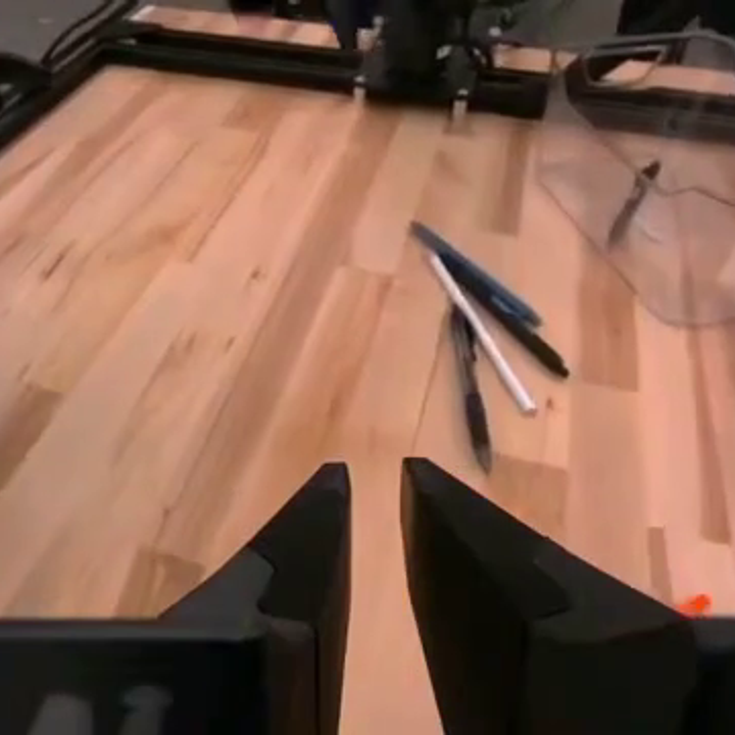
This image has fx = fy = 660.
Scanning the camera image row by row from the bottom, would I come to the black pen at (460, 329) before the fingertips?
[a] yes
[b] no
b
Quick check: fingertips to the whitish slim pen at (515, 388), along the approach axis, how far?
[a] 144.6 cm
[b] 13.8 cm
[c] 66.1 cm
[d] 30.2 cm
d
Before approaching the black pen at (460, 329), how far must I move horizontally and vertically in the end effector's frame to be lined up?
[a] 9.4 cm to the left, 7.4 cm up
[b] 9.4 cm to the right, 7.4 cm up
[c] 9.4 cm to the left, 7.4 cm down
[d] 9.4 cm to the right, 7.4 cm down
d
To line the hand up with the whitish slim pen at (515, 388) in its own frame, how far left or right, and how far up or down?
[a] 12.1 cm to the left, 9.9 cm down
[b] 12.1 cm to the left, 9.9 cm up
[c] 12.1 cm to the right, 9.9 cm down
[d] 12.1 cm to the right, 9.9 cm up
c
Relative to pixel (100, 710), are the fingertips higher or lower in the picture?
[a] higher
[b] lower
a
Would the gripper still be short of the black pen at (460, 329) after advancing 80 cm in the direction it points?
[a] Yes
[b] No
b
